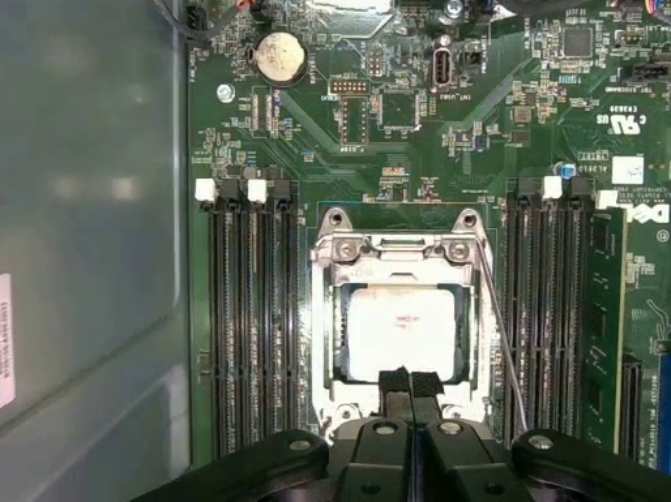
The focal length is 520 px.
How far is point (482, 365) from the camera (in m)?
0.222
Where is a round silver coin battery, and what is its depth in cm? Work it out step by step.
Position in the image: (280, 59)
Opposite edges: (264, 38), (298, 79)
Size in the image = sqrt((298 - 264)**2 + (79 - 38)**2) = 53 px
Physical size ~ 2.2 cm
Depth = focal length * physical size / size in the image = 520 * 2.2 / 53 = 21.6 cm
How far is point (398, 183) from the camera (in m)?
0.220
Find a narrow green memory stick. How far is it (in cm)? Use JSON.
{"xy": [605, 318], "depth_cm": 19.9}
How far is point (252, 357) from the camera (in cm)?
22.4
